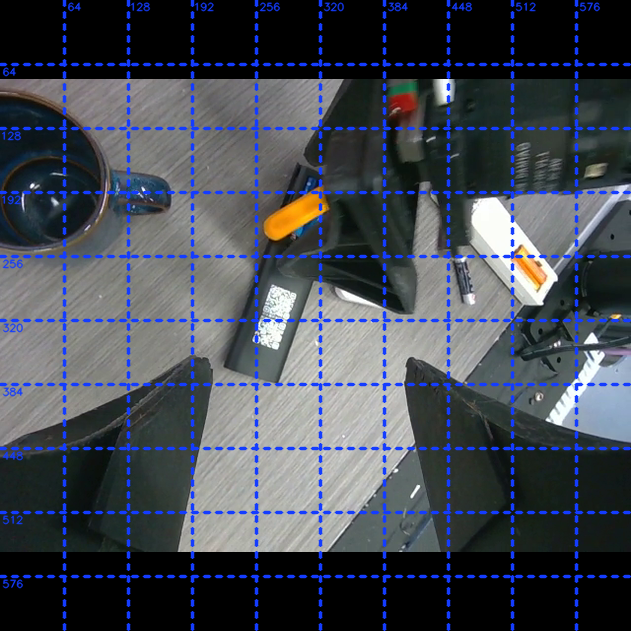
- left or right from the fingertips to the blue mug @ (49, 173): Left
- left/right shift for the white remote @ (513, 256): Right 17.7 cm
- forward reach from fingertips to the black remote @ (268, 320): 8.2 cm
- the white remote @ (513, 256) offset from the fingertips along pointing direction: 17.3 cm
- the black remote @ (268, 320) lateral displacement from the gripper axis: Left 2.8 cm
